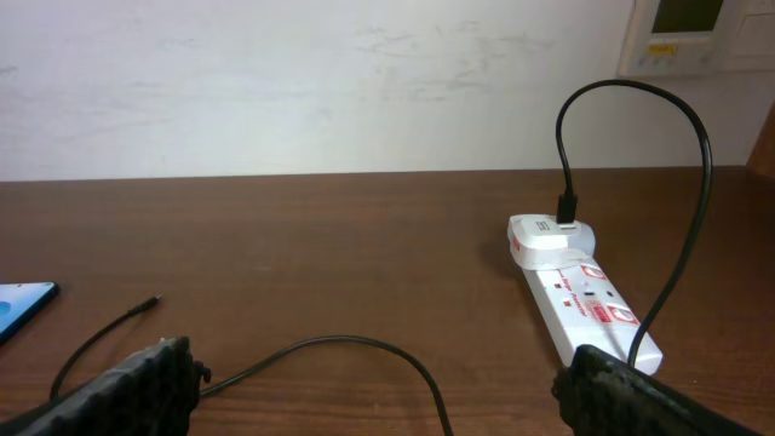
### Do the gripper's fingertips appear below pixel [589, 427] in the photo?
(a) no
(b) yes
a

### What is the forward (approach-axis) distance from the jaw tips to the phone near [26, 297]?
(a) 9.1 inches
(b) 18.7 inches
a

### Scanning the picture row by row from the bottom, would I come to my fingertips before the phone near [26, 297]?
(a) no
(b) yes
b

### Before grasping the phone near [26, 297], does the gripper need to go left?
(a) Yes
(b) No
a

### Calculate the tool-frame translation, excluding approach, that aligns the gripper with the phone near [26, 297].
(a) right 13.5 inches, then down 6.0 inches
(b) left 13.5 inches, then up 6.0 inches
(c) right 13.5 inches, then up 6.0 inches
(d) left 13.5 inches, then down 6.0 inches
d

